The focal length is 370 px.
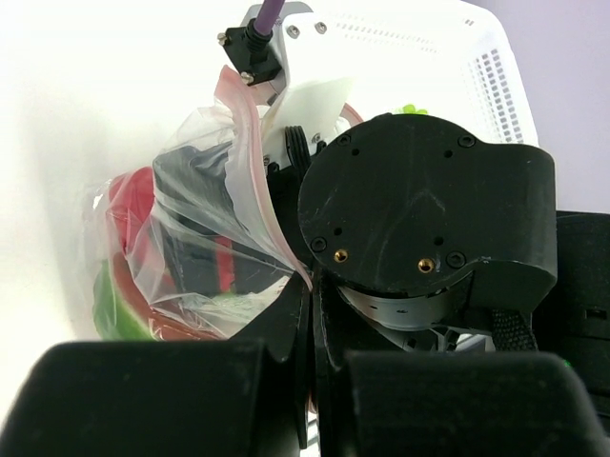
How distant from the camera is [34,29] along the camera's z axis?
0.334 meters

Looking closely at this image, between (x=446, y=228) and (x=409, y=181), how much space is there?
0.057ft

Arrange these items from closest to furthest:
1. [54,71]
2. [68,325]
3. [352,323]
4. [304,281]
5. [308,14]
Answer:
1. [352,323]
2. [304,281]
3. [308,14]
4. [68,325]
5. [54,71]

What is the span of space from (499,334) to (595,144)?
25.66 inches

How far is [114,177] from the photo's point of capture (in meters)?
0.343

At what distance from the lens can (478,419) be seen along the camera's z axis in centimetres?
3.0

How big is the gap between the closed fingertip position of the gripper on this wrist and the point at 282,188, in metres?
0.044

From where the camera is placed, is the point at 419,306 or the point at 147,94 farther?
the point at 147,94

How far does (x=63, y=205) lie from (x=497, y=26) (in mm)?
610

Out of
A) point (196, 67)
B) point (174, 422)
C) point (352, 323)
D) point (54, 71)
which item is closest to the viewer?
point (174, 422)

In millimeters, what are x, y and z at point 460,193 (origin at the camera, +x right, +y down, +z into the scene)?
(42, -10, 103)

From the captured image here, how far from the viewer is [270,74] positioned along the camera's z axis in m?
0.152

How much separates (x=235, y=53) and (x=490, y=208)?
112mm

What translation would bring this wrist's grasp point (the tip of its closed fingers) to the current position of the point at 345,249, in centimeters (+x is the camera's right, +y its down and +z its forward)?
(0.9, -1.3, -4.3)

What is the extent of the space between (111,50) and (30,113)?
0.329ft

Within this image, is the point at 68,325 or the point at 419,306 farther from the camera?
the point at 68,325

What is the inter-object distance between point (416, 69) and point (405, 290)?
58.0cm

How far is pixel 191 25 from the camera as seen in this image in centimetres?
41.3

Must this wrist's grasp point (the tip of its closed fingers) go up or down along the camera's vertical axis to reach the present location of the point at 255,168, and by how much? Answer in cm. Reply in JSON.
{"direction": "up", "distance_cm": 4.3}

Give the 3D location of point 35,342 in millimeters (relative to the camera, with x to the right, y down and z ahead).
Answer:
(-217, 90, 292)

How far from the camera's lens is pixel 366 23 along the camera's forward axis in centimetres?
47.5

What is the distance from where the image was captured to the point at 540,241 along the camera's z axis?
0.312ft

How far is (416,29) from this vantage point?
20.43 inches

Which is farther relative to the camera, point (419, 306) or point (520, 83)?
point (520, 83)

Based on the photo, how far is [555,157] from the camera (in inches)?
25.65

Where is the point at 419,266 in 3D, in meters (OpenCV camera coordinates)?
(0.029, 0.010, 0.099)

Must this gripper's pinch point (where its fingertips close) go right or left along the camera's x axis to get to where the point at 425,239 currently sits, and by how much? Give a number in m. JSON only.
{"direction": "right", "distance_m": 0.030}
